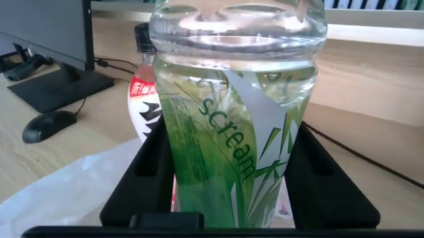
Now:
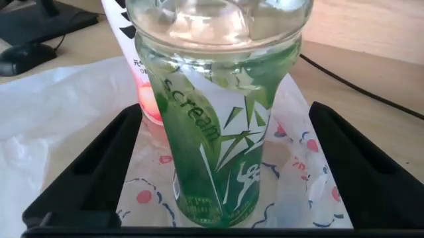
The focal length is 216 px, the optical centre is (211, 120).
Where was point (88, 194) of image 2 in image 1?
on the gripper
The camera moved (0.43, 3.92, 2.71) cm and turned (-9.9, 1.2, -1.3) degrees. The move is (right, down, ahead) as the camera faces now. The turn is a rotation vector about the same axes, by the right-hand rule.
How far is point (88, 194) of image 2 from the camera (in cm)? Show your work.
Same point in image 1: it moves with the camera, so can't triangulate
Depth ~ 6.8 cm
